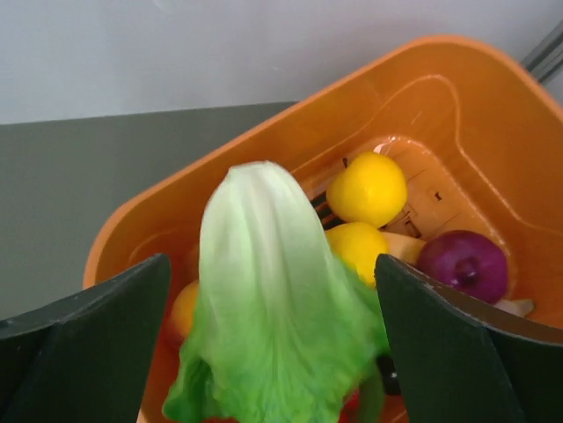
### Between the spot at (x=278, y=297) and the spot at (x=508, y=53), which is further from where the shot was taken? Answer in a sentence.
Depth comparison of the spot at (x=508, y=53) and the spot at (x=278, y=297): the farther is the spot at (x=508, y=53).

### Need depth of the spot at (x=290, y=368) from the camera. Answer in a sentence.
From where the picture was taken, the spot at (x=290, y=368) is about 18.7 cm away.

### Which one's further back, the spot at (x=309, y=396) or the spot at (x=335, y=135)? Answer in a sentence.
Comparing the spot at (x=335, y=135) and the spot at (x=309, y=396), the more distant object is the spot at (x=335, y=135).

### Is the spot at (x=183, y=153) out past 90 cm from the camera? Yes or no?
No.

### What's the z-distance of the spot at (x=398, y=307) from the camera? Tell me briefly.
The depth of the spot at (x=398, y=307) is 12.1 cm.

